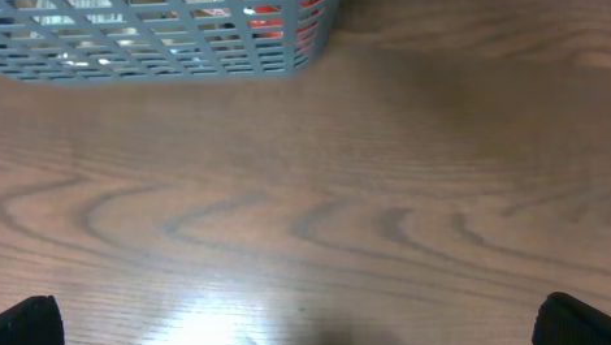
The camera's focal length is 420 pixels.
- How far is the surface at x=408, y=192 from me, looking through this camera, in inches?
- The depth is 18.0 in.
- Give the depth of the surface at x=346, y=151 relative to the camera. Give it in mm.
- Depth: 465 mm.
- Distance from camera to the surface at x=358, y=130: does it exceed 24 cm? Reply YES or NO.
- YES
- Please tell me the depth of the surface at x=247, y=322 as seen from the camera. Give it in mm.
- Estimated at 441 mm.
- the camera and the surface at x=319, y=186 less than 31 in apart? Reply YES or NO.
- YES
